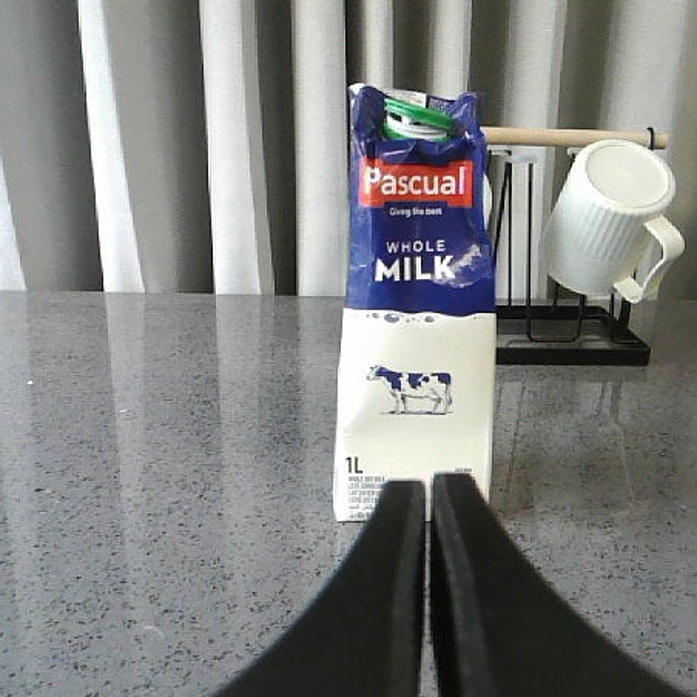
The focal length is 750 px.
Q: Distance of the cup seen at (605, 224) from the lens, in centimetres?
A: Roughly 53.9 cm.
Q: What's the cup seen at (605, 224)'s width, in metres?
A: Roughly 0.096 m.
